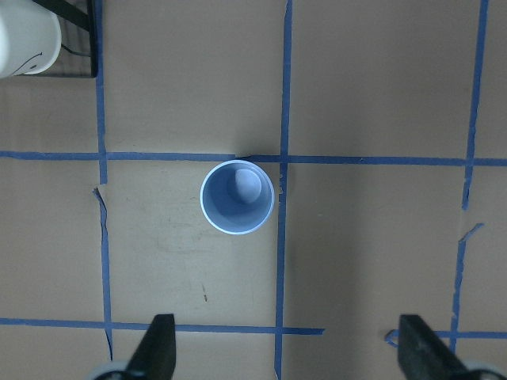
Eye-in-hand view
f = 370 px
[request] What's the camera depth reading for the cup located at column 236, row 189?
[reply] I'd say 19.2 inches.
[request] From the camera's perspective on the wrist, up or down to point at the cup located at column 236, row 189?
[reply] Go up.
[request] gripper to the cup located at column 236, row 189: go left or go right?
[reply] That's left.
